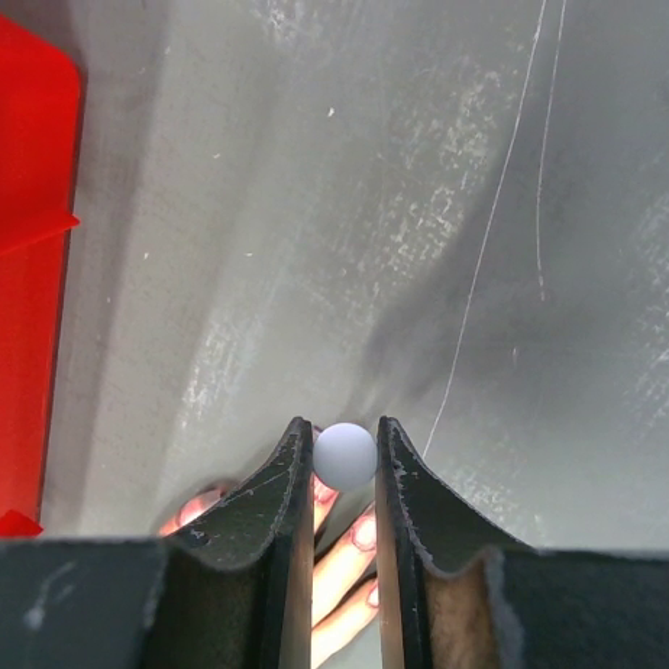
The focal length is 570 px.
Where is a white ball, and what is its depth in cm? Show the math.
Pixel: (343, 449)
Edges: (345, 423), (345, 490)
Size in the image = 490 - 423 = 67 px
True size ≈ 1.5 cm
Distance from the camera = focal length * true size / size in the image = 570 * 1.5 / 67 = 12.8 cm
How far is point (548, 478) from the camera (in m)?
0.17
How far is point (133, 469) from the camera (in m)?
0.24
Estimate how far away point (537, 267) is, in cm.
13.9
